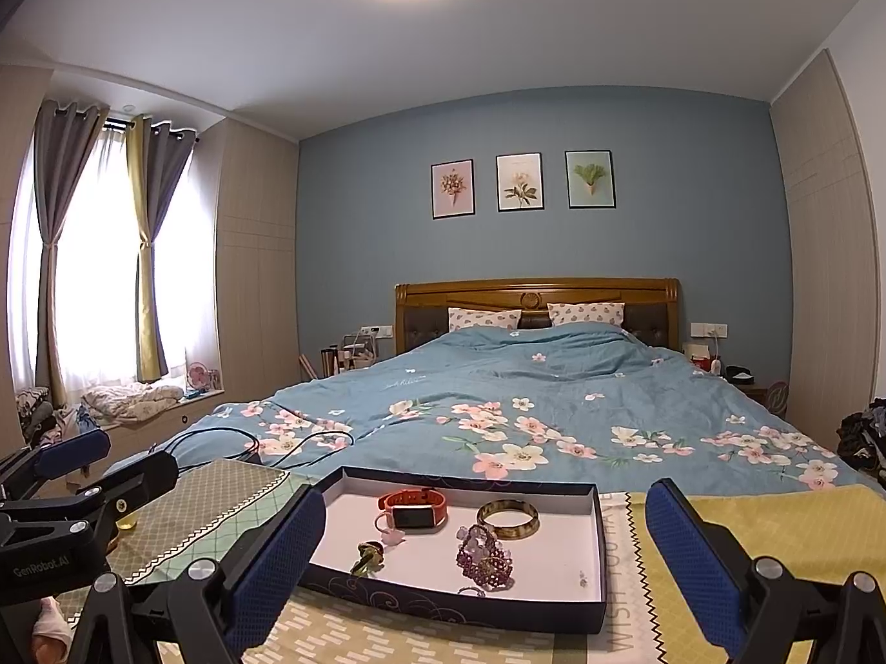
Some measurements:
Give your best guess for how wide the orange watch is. About 63 millimetres across.
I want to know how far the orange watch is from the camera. 370 millimetres from the camera.
